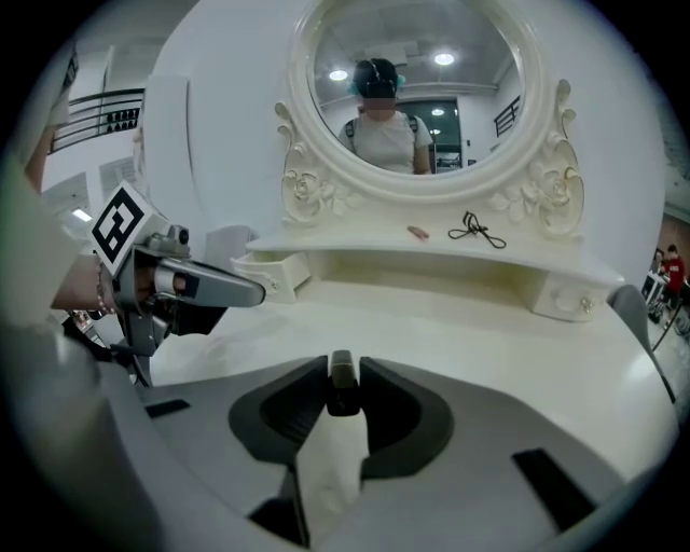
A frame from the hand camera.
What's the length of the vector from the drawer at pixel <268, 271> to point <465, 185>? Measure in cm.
35.1
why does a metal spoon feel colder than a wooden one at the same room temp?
Metal conducts heat away from your hand faster than wood does, so it feels colder.
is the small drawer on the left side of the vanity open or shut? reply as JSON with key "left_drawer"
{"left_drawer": "open"}
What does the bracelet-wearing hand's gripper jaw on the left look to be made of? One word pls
Metal
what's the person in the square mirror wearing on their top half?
The mirror is actually round, and the person in it is wearing a light-coloured short-sleeved top.
